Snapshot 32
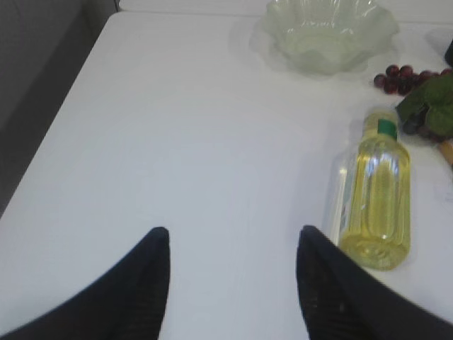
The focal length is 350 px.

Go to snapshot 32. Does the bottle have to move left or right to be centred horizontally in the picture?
Left.
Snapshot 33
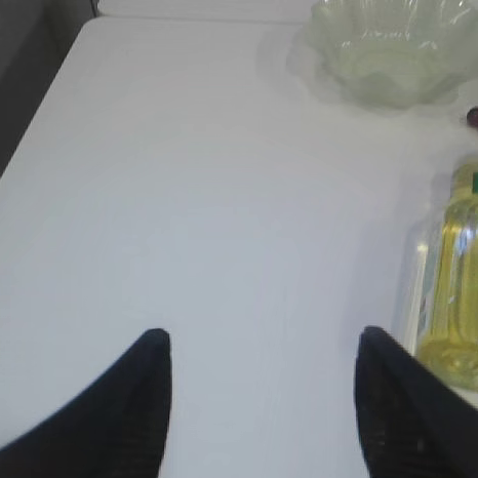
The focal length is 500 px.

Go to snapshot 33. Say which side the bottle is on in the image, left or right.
Right.
